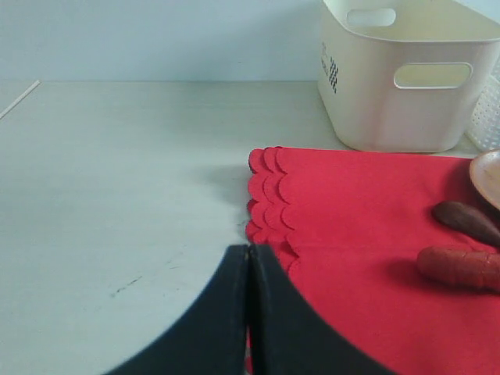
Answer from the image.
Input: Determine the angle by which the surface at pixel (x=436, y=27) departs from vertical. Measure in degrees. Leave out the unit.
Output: 6
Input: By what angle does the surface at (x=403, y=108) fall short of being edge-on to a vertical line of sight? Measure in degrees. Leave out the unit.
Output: 5
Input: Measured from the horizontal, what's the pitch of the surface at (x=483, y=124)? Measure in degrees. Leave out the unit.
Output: 84
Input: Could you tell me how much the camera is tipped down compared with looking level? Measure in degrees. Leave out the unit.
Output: 38
